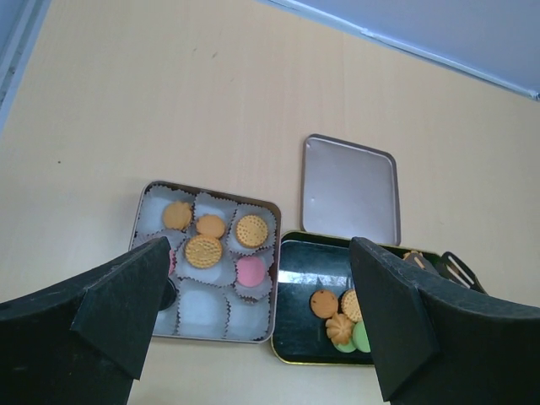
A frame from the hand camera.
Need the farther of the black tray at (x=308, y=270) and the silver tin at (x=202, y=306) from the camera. the black tray
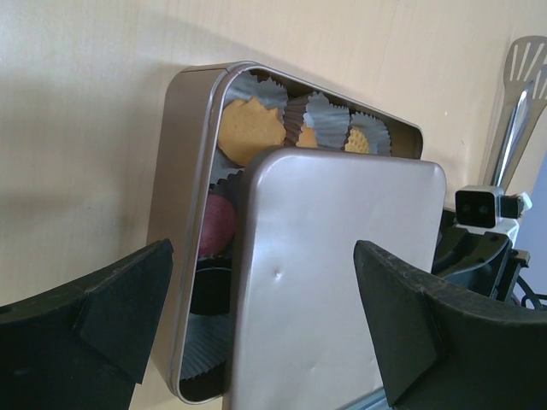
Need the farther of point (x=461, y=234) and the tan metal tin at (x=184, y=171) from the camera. point (x=461, y=234)
